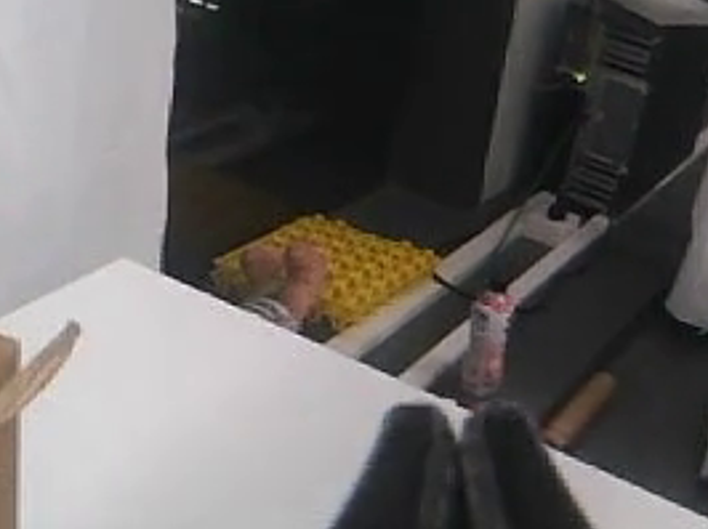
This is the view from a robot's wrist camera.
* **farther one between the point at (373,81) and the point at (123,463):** The point at (373,81).
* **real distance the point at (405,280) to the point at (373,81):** 53 cm.
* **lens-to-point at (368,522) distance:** 10 cm.
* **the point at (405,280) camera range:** 241 cm.
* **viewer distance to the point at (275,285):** 220 cm.
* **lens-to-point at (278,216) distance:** 259 cm.
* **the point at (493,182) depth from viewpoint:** 276 cm.
